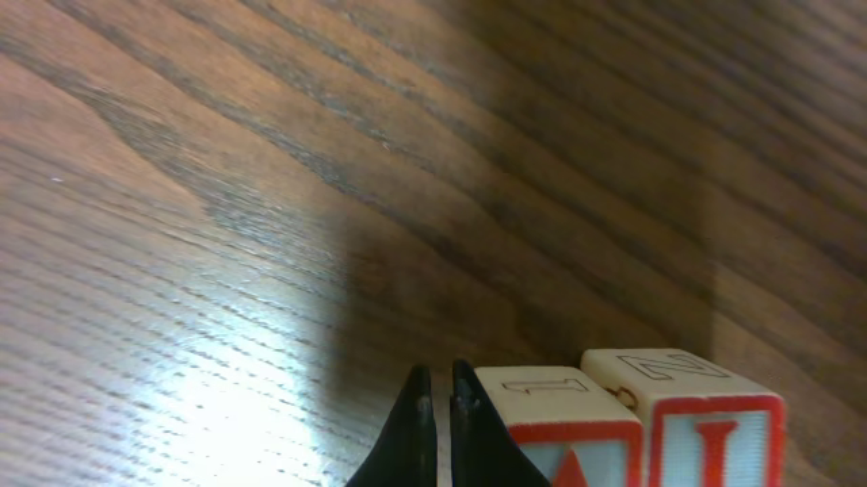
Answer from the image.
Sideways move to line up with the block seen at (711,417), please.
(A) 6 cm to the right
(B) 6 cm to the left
(A)
